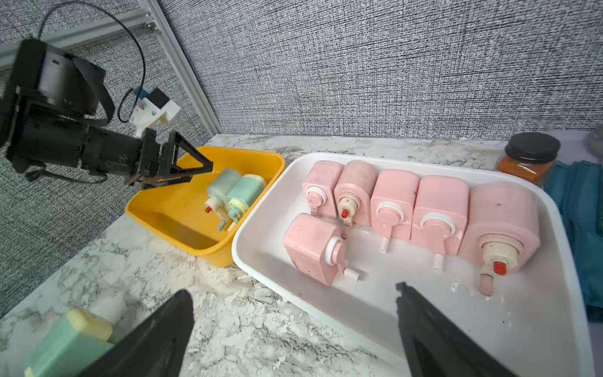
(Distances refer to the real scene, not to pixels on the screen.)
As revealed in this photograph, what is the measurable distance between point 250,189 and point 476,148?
17.66 inches

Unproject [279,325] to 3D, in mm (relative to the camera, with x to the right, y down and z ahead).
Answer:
(-19, 183, 292)

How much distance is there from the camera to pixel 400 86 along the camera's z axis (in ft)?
1.591

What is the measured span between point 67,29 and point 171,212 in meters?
0.505

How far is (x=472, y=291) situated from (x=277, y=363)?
0.249 meters

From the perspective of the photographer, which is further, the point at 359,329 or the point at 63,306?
the point at 63,306

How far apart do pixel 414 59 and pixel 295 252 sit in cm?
44.3

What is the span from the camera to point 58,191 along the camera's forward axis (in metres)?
0.574

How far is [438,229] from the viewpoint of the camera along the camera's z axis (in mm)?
253

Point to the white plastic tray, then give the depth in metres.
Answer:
[522, 327], 0.216 metres

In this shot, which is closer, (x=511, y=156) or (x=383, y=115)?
(x=511, y=156)

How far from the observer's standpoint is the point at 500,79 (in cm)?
39.3

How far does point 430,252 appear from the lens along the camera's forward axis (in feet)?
0.970

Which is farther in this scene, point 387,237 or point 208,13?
point 208,13

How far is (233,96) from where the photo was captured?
781 millimetres

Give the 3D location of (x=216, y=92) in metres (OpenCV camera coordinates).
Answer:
(-0.301, -0.326, 0.819)

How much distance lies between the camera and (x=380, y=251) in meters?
0.310

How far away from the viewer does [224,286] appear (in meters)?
0.362
